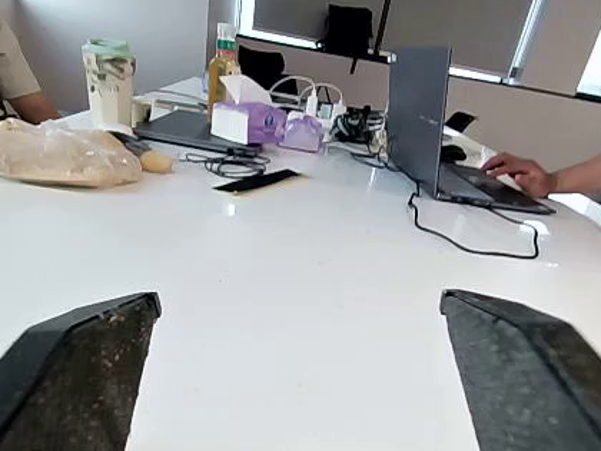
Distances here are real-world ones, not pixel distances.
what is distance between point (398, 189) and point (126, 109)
51.3 centimeters

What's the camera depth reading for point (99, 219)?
46.0 centimeters

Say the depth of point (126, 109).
80.3 centimeters

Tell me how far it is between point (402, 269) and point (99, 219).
33.2 centimeters

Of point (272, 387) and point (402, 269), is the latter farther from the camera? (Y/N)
Y

